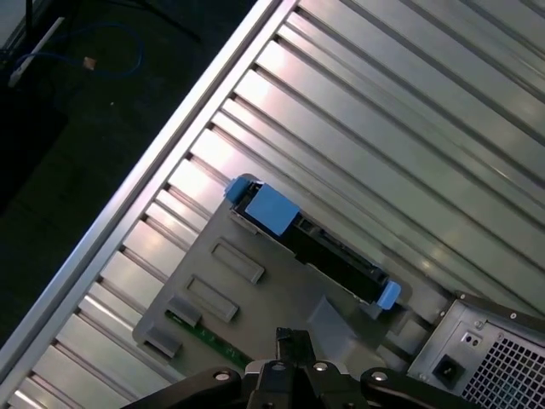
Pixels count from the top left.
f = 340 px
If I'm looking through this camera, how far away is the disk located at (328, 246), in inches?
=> I'd estimate 7.9 in.
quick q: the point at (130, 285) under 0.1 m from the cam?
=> Nope
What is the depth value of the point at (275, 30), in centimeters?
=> Approximately 36.1 cm.
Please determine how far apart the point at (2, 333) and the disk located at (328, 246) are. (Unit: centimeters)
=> That's roughly 138.8 cm.
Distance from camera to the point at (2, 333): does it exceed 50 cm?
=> Yep
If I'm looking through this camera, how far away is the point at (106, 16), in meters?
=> Approximately 1.175 m.
